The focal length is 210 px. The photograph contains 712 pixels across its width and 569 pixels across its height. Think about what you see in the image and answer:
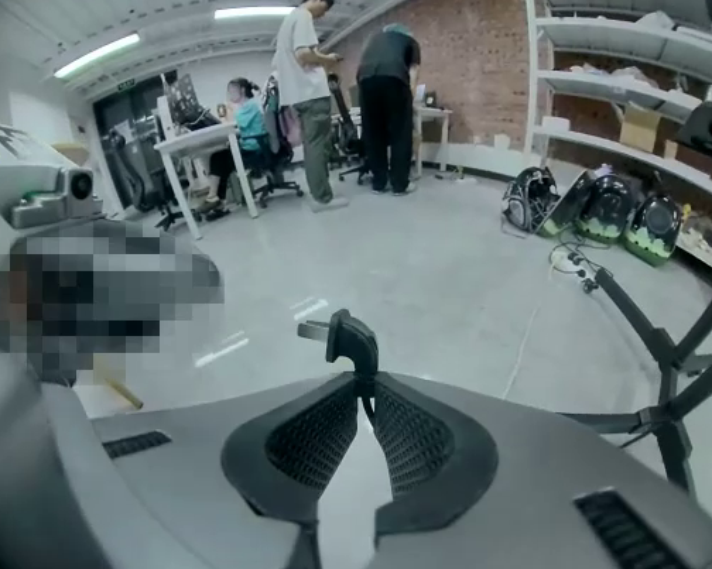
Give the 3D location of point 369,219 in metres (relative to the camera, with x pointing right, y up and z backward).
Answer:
(0.082, 0.411, -1.310)

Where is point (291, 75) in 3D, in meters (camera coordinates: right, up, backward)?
(-0.425, 1.275, -0.955)

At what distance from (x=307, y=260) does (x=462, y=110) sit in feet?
8.110

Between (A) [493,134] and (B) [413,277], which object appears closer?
(B) [413,277]

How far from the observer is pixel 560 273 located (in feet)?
2.242

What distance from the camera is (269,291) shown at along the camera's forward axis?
2.789 feet

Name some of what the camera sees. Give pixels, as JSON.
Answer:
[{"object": "black cable", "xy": [348, 338]}]

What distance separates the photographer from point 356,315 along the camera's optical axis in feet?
2.260

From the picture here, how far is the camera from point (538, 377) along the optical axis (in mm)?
416

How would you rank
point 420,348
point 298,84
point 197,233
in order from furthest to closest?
1. point 197,233
2. point 298,84
3. point 420,348

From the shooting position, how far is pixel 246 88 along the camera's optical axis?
4.365ft

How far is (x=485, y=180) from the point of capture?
75.01 inches

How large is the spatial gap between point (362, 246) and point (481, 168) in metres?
2.049

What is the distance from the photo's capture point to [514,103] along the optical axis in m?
1.336

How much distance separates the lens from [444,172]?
224.5 centimetres

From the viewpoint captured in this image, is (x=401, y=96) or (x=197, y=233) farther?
(x=197, y=233)

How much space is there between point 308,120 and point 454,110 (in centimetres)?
189.8

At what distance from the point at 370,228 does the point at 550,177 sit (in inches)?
42.52
